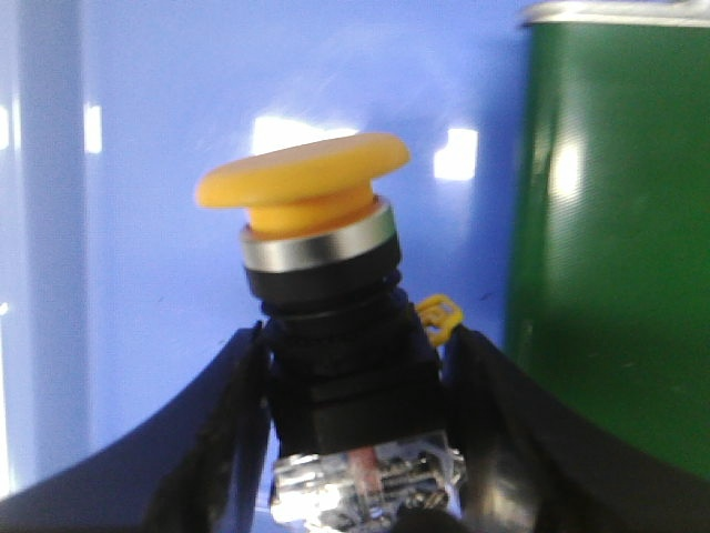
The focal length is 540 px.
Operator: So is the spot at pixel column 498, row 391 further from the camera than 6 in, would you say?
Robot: No
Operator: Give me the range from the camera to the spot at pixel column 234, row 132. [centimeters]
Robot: The camera sees the spot at pixel column 234, row 132 at a depth of 22.5 cm.
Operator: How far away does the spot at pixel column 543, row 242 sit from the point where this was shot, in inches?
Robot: In this image, the depth of the spot at pixel column 543, row 242 is roughly 6.9 in.
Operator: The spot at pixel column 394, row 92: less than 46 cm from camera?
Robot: Yes
